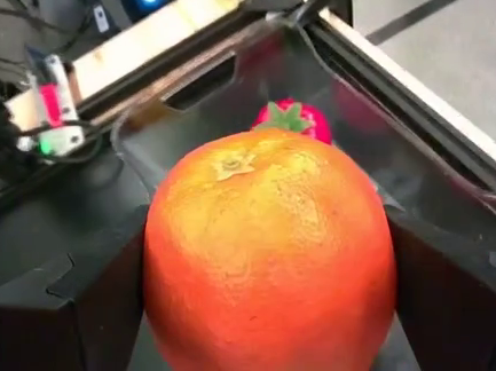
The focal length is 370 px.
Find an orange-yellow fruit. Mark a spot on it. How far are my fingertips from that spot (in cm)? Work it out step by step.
Where the fingertips would meet: at (273, 227), depth ≈ 10.9 cm
Orange-yellow fruit: at (269, 267), depth ≈ 7.3 cm
Forward = object depth − fingertip depth = 7.3 − 10.9 = -3.6 cm
Right of the fingertips ≈ -0.4 cm
Down from the fingertips ≈ 0.2 cm
Distance = √(forward² + right² + down²) = √((-3.6)² + (-0.4)² + 0.2²) = 3.6 cm
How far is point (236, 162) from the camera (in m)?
0.09
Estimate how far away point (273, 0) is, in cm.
45.3
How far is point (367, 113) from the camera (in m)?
0.36
